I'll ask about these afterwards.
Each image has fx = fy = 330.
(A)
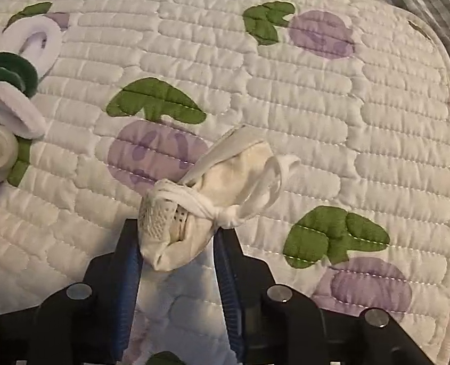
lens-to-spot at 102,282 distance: 3 inches
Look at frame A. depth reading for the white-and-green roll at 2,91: 5 inches
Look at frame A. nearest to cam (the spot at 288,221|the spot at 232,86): the spot at 288,221
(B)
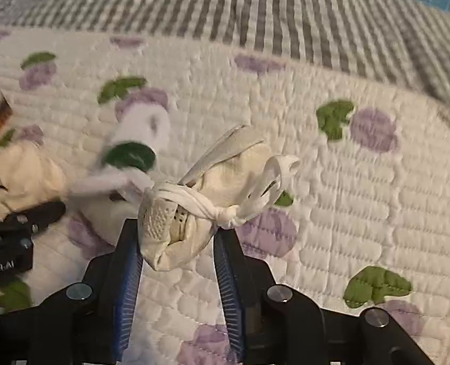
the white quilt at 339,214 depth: 9 inches
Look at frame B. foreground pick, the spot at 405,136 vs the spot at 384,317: the spot at 384,317
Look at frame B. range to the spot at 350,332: 3 inches
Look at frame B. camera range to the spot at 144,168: 8 inches
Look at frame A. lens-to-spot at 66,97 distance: 7 inches
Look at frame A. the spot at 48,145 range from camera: 6 inches
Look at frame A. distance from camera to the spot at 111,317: 3 inches
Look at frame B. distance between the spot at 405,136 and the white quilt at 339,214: 4 inches
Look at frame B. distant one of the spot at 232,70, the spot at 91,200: the spot at 232,70
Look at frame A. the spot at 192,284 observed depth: 5 inches
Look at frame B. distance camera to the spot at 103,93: 11 inches
